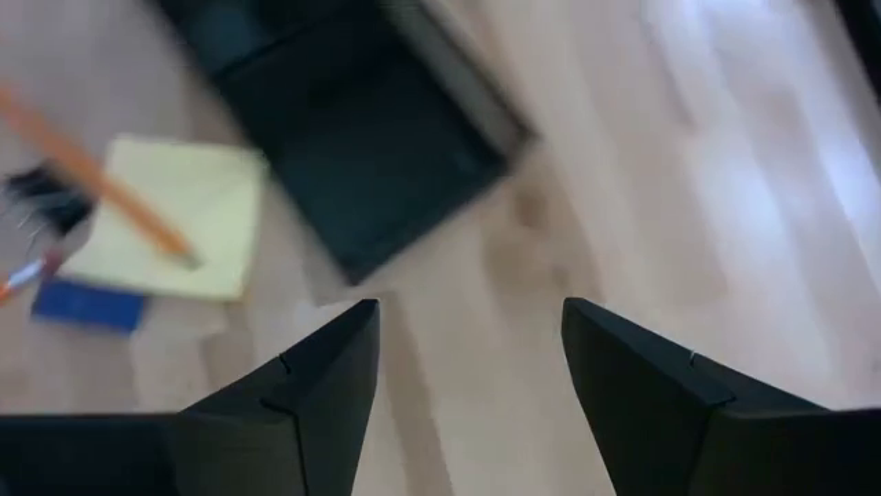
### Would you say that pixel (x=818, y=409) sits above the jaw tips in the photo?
no

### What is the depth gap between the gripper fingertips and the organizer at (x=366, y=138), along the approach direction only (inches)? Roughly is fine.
6 in

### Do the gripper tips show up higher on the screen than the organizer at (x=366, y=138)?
no

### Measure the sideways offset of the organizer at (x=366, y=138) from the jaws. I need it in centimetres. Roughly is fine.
left by 5 cm

